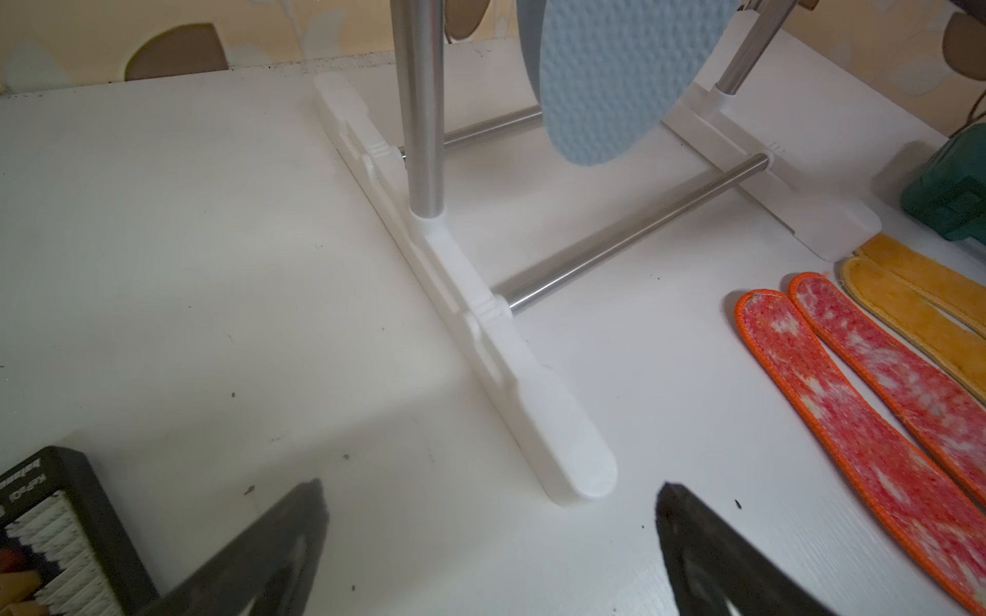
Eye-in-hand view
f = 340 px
<question>Tell me how far the end effector's fingertips are from the rack located at (566,452). [cm] No need to be exact.</question>
<answer>Around 10 cm</answer>
